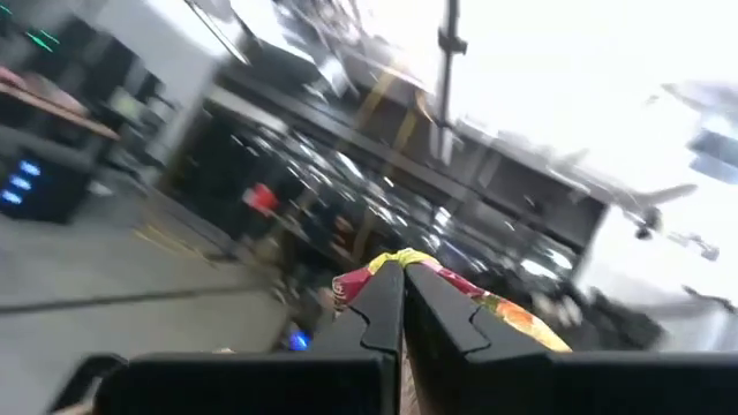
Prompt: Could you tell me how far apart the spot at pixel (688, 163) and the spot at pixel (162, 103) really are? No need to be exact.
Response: Around 537 centimetres.

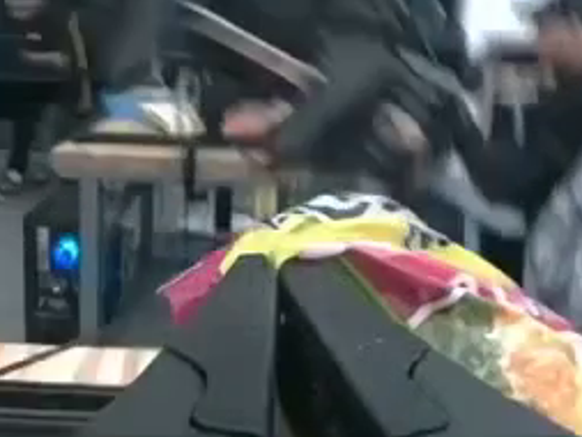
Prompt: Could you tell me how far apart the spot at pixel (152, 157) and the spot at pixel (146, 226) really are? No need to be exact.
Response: Around 120 centimetres.

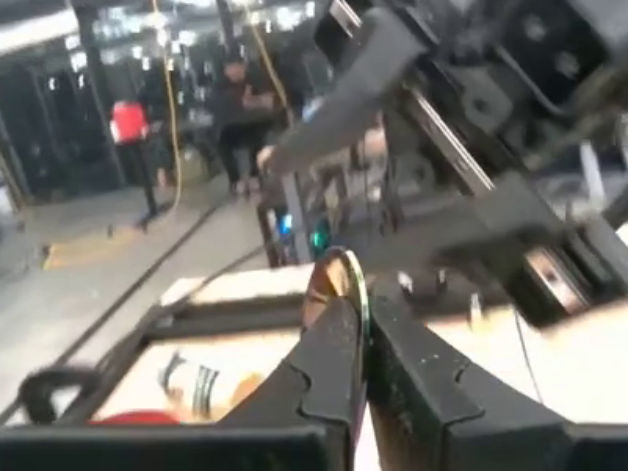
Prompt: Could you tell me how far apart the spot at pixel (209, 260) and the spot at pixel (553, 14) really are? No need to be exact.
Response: Around 349 centimetres.

